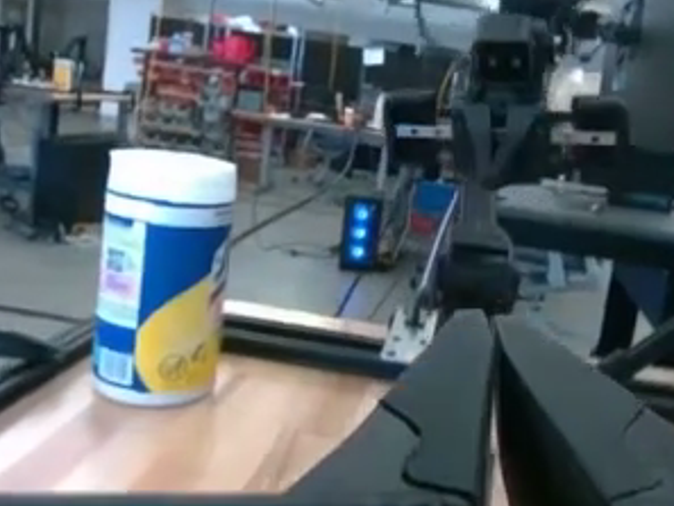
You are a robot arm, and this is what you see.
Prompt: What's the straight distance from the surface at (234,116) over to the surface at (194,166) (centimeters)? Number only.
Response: 462.3

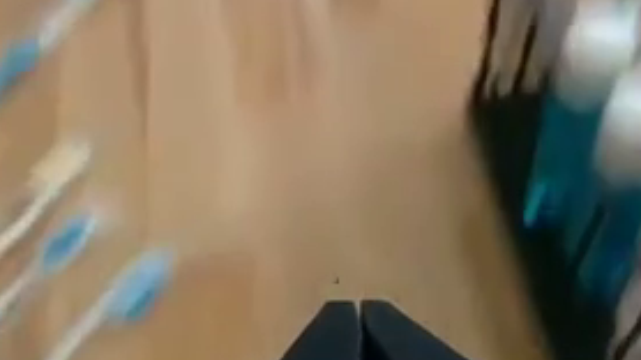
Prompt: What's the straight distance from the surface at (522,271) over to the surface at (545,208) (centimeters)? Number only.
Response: 2.8

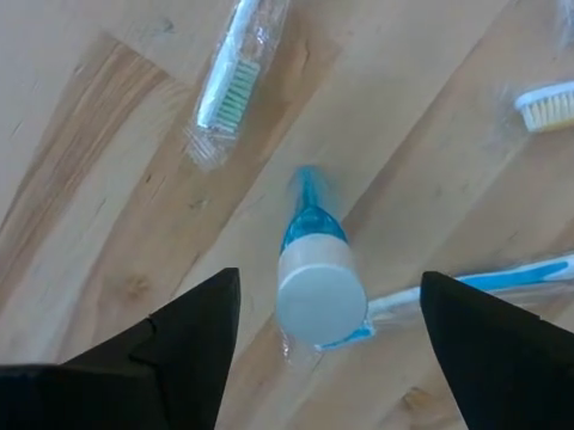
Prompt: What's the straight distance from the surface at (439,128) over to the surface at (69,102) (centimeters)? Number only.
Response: 17.8

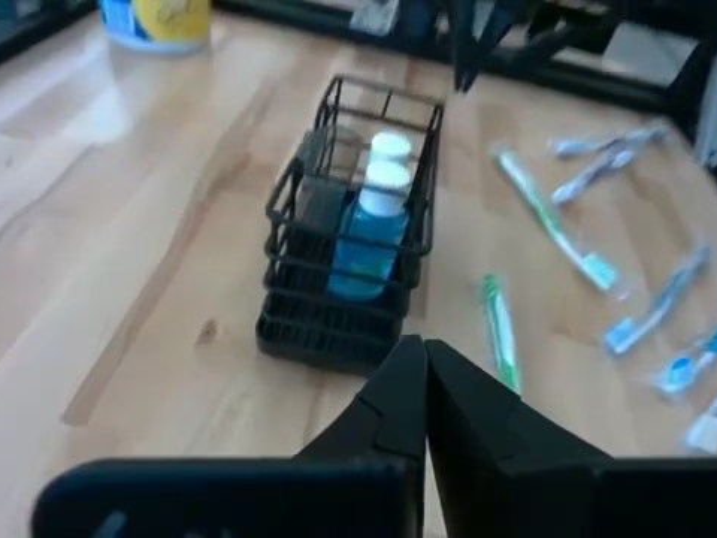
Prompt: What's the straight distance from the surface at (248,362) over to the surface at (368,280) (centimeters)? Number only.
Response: 10.1

